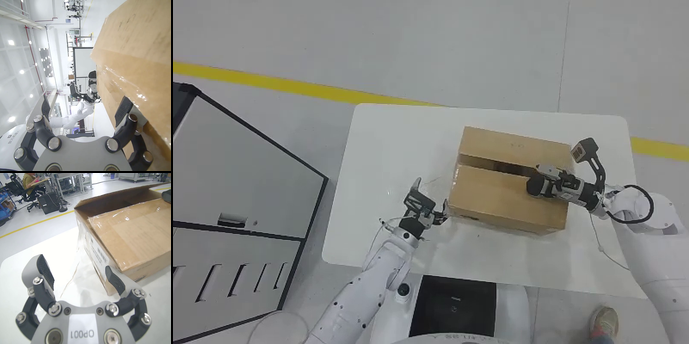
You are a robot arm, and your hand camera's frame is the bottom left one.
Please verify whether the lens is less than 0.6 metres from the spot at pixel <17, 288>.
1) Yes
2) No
1)
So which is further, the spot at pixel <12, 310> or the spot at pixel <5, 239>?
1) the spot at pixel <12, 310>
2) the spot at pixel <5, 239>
2)
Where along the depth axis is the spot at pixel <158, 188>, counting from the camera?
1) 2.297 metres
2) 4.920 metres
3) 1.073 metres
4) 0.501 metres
1)
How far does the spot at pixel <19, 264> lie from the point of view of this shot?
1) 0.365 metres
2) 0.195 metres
1)
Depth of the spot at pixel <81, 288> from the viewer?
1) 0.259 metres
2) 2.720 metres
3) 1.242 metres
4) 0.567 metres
1)
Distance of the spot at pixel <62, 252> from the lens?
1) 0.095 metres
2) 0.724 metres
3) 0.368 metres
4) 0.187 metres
3)
